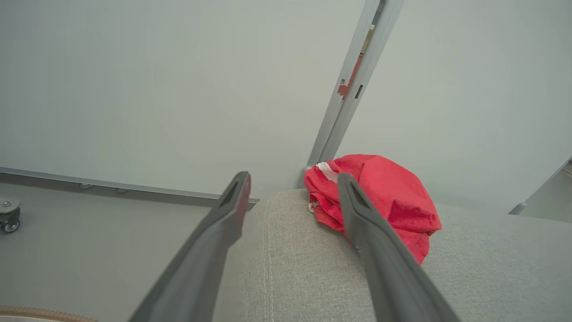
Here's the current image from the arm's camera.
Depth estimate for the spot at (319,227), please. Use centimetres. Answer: roughly 31.3 centimetres
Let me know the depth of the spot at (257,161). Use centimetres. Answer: roughly 64.3 centimetres
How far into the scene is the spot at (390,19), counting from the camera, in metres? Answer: roughly 0.483 metres
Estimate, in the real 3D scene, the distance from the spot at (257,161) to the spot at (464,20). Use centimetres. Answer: roughly 62.1 centimetres
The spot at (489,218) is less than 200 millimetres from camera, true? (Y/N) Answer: N
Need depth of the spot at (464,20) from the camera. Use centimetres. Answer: roughly 48.9 centimetres
